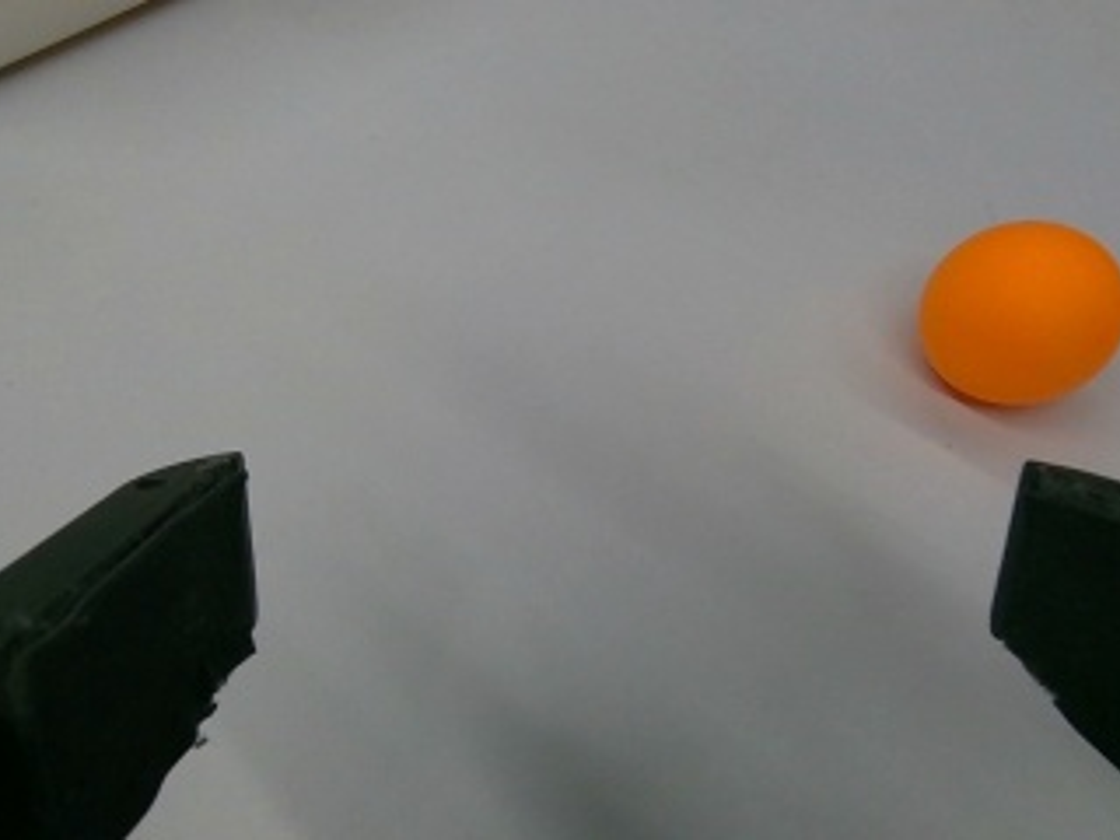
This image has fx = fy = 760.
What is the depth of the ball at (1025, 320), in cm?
16.4
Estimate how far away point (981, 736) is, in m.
0.133
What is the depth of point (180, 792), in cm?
13.5
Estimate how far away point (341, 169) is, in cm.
23.4
